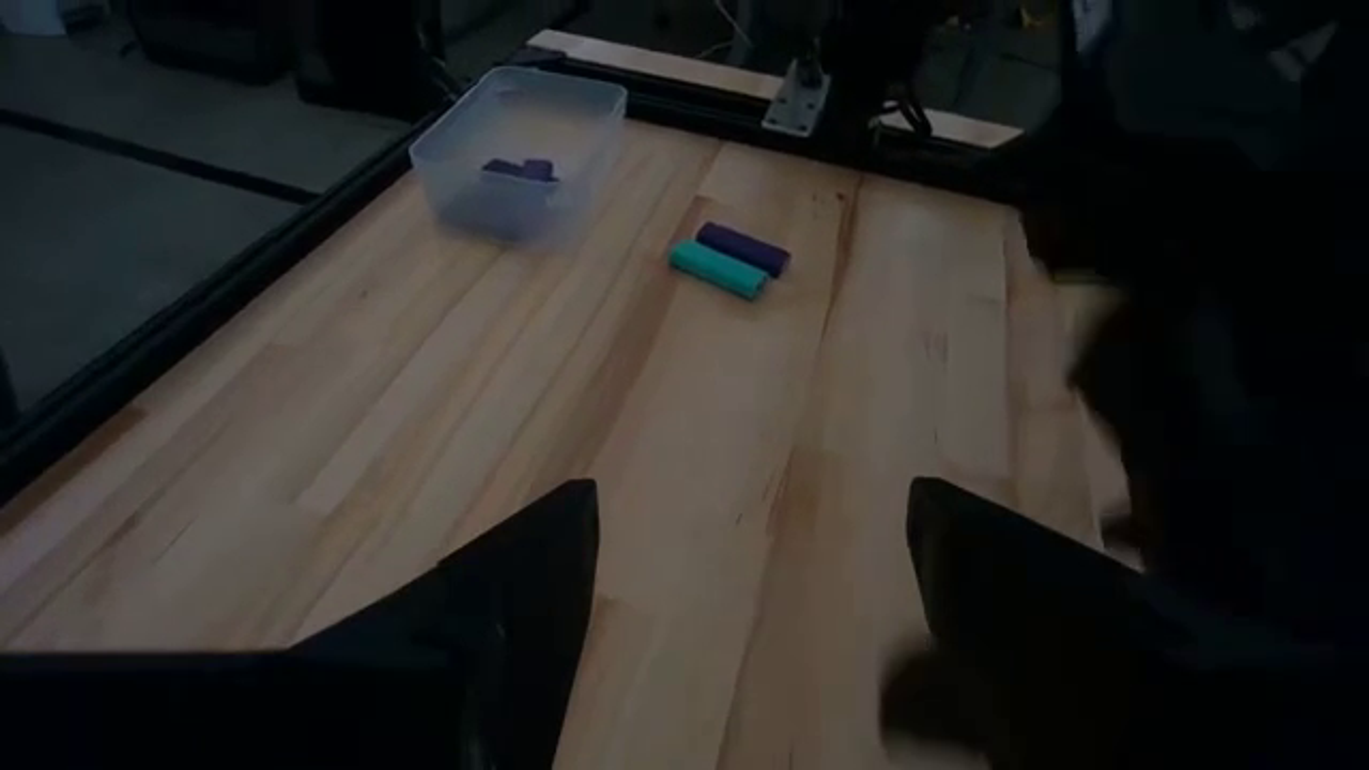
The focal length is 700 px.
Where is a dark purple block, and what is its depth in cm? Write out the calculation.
Position in the image: (743, 249)
Edges: (702, 226), (785, 266)
Size in the image = √((785 − 702)² + (266 − 226)²) = 92 px
Physical size ≈ 7.6 cm
Depth = focal length × physical size ÷ size in the image = 700 × 7.6 ÷ 92 = 57.8 cm
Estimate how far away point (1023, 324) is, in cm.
54.5
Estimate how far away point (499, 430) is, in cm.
42.1
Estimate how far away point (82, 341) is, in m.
1.537
